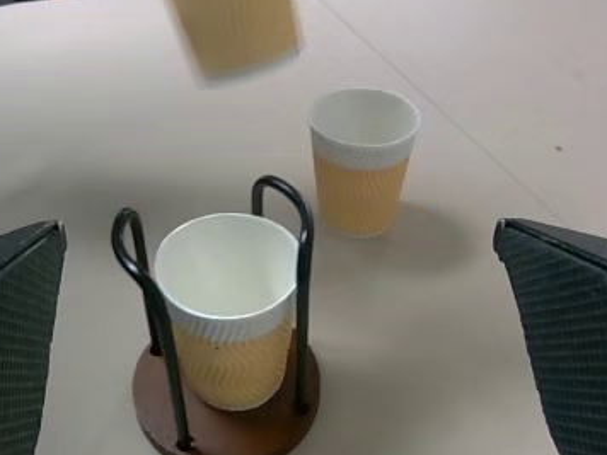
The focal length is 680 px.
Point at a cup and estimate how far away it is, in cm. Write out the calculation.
Location: (364, 130)
Opposite edges: (364, 89), (364, 236)
Span in pixels = 236 - 89 = 147 px
True span ~ 9.9 cm
Depth = focal length * true span / span in pixels = 680 * 9.9 / 147 = 45.8 cm
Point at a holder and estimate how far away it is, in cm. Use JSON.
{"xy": [202, 437], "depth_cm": 34.4}
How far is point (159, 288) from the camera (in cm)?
28.9
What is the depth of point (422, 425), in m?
0.35
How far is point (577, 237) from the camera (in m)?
0.09
